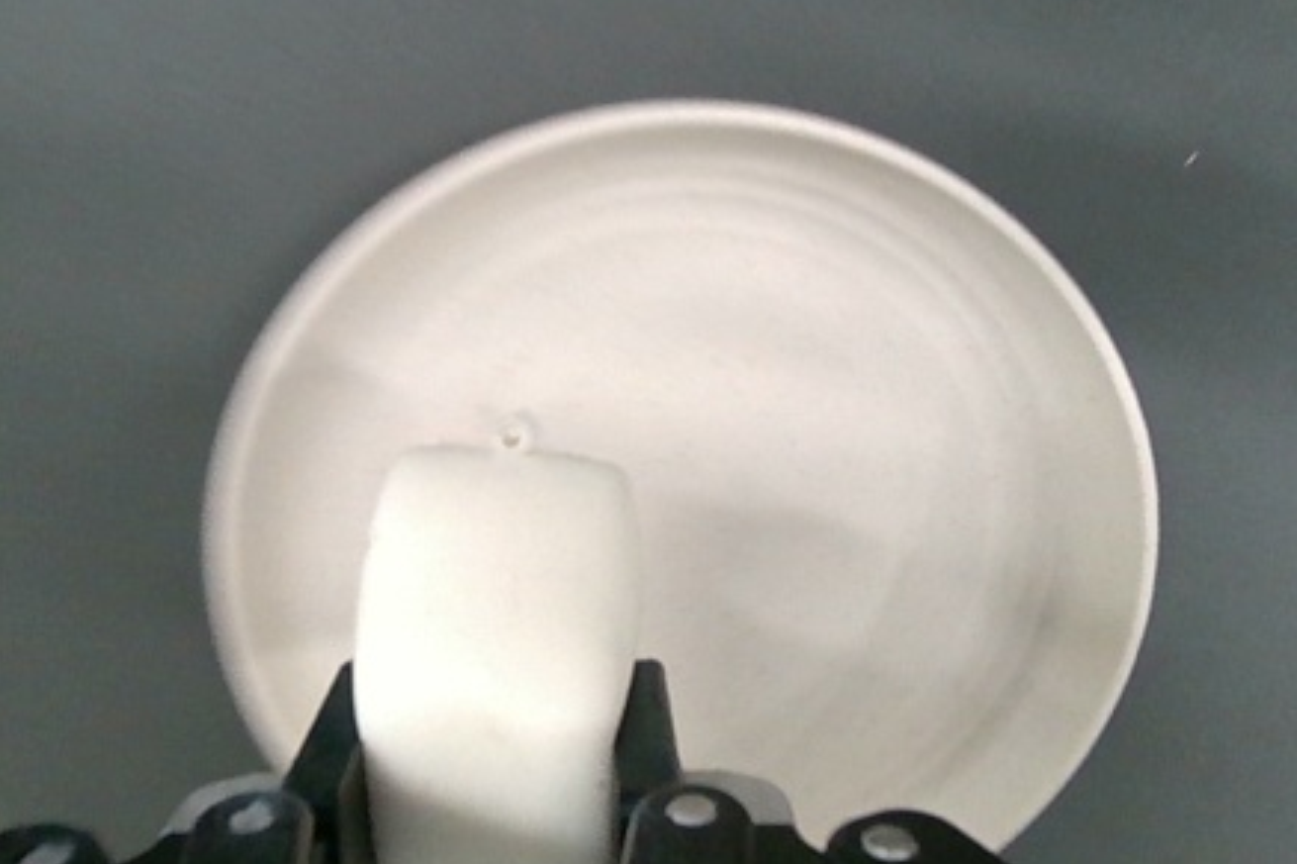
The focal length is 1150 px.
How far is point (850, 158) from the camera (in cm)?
23.2
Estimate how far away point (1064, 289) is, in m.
0.237
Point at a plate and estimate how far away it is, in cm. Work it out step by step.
Position in the image: (859, 402)
Edges: (234, 388), (1155, 530)
Size in pixels = √((1155 − 234)² + (530 − 388)²) = 932 px
Actual size ≈ 20.2 cm
Distance = focal length × actual size ÷ size in pixels = 1150 × 20.2 ÷ 932 = 24.9 cm
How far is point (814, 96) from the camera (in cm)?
24.8
